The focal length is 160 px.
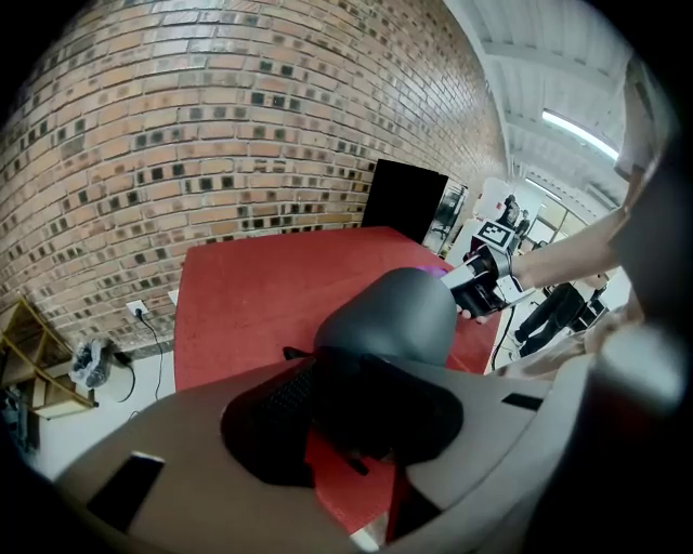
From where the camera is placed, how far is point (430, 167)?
1.10 m

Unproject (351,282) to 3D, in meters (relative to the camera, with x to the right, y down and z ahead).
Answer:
(0.023, 0.027, 0.369)

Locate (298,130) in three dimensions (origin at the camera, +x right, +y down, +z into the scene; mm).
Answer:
(-167, -551, 510)

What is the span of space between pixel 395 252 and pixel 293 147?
0.57 metres

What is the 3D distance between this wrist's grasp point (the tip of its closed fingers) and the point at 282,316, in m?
0.19

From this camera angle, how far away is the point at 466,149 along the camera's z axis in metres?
1.25

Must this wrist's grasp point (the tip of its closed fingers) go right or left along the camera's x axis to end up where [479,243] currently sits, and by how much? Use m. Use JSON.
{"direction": "right", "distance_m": 0.233}

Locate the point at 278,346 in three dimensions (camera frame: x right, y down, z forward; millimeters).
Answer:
(-91, 111, 217)

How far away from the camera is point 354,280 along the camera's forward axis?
0.38 m

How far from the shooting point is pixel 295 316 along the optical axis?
266mm

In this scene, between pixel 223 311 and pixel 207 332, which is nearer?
pixel 207 332

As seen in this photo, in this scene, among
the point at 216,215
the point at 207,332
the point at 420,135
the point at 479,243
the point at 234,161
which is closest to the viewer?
the point at 207,332

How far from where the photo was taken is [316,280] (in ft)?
1.15

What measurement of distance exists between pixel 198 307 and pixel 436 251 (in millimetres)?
1130

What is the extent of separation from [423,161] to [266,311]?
1.38 metres

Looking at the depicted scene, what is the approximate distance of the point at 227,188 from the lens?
1.645ft

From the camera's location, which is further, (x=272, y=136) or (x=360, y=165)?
(x=360, y=165)

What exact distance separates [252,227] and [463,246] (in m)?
1.80

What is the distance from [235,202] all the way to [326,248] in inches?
16.85

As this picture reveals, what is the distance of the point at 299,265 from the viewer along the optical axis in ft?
1.26

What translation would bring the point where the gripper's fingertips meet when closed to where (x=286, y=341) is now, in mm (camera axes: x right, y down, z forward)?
(-90, 52, 117)

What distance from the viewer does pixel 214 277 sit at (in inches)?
11.44

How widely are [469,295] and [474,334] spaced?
0.498 feet

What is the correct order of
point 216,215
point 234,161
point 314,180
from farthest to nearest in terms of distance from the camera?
point 314,180 > point 216,215 > point 234,161

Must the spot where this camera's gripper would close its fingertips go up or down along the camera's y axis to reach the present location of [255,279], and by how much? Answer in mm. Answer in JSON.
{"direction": "up", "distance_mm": 35}

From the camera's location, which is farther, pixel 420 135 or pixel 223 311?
pixel 420 135

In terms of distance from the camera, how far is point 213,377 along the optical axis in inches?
6.18
